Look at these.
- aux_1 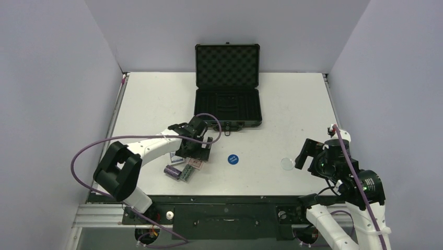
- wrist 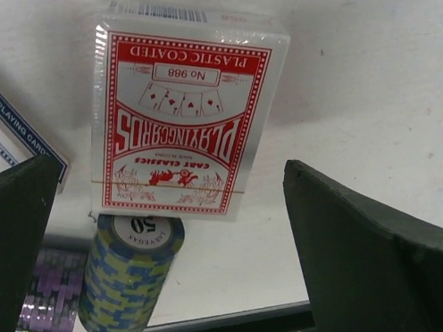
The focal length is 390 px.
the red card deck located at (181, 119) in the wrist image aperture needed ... 0.065 m.
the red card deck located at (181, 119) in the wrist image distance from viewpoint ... 0.144 m.
